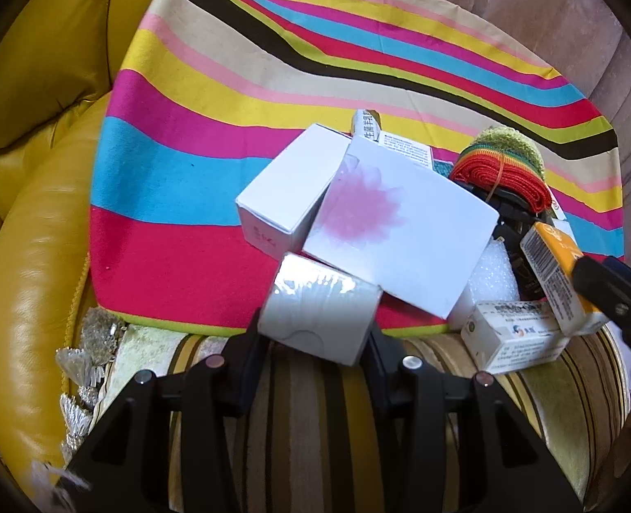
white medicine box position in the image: <512, 333>
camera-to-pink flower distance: 11.9 centimeters
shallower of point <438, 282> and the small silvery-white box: the small silvery-white box
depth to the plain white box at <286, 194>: 12.6 centimeters
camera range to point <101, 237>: 12.9 centimeters
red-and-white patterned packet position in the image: red-and-white patterned packet not found
